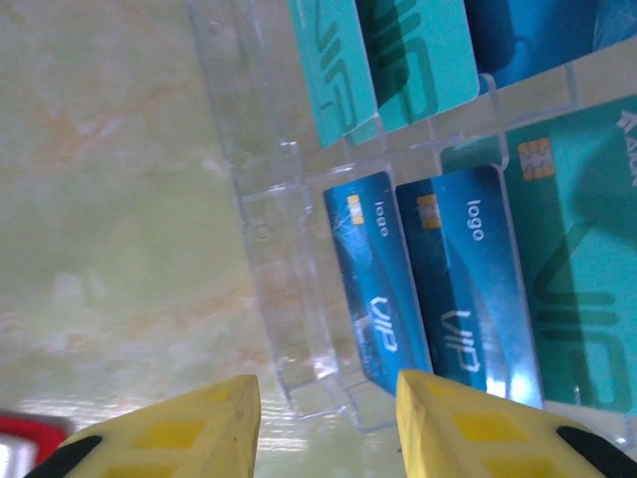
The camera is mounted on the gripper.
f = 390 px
> Camera distance of the spot at 385,406? No need to be exact.
Maybe 0.20 metres.
> Distance from camera to the spot at 424,98: does it exceed 0.23 metres?
no
> The spot at 57,270 is how far from the camera? No need to be exact.
0.18 metres, roughly.
> In this picture, how far from the camera is the spot at 135,312? No need to be exact.
It's roughly 0.18 metres from the lens.
> I'm wondering how far the spot at 57,270 is from the spot at 135,312. No need to be exact.
It comes to 0.04 metres.
> How do the spot at 444,234 and the spot at 196,227 compare, which is closer to the camera?
That would be the spot at 444,234.
